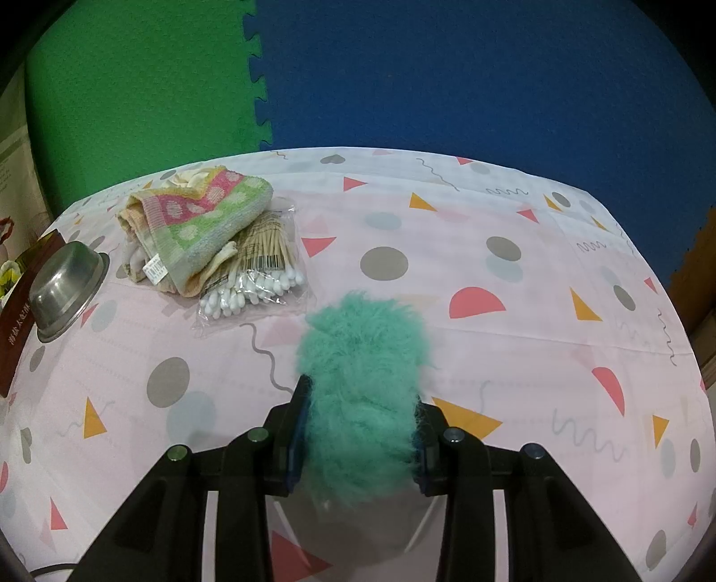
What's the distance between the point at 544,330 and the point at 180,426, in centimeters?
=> 21
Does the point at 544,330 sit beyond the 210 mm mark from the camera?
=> nope
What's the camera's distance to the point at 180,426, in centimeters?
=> 11
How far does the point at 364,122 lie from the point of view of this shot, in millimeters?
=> 312
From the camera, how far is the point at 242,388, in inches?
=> 5
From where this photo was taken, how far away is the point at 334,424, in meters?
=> 0.09
